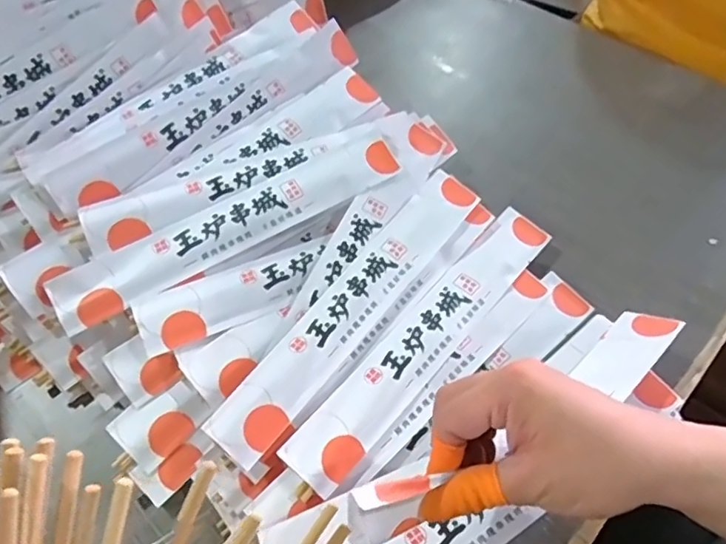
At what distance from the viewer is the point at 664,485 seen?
0.868ft

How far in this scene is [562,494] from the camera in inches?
10.75

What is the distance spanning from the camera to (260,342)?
1.364 ft

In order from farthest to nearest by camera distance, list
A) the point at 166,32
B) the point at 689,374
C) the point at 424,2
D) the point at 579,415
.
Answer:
the point at 424,2 → the point at 166,32 → the point at 689,374 → the point at 579,415

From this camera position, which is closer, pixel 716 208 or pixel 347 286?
pixel 347 286

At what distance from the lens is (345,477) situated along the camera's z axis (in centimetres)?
37.7

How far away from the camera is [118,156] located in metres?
0.45

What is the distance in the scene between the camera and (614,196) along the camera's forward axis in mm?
518

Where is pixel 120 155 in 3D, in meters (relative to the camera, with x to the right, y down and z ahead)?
(-0.188, -0.090, 0.447)

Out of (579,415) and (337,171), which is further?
(337,171)

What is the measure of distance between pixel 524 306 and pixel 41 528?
0.35 metres

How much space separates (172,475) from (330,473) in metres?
0.11

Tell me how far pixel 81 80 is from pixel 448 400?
1.276 feet

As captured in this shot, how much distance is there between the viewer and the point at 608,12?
2.495ft

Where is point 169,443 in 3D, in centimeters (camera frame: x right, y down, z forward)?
(-13.3, 11.8, 39.6)

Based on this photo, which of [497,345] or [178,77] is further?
[178,77]

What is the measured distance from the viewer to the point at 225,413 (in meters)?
0.38

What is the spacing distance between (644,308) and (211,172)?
0.37 m

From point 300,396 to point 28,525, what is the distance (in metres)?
0.21

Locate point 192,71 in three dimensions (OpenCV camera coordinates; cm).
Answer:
(-14.7, -17.3, 49.7)

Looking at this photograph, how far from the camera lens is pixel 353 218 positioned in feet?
1.50

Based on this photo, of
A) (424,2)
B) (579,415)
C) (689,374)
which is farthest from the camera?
(424,2)

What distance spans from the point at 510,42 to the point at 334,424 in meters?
0.54
